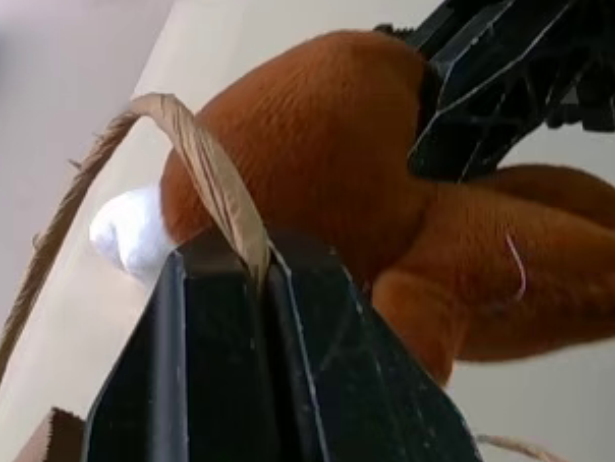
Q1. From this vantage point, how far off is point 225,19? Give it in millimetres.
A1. 603 mm

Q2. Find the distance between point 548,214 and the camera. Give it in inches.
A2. 6.5 in

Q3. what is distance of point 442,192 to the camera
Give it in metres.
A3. 0.166 m

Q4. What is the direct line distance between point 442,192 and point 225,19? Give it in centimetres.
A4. 47.2 cm

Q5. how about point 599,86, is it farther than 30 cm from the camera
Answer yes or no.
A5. no

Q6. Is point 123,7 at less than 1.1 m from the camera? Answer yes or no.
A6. yes

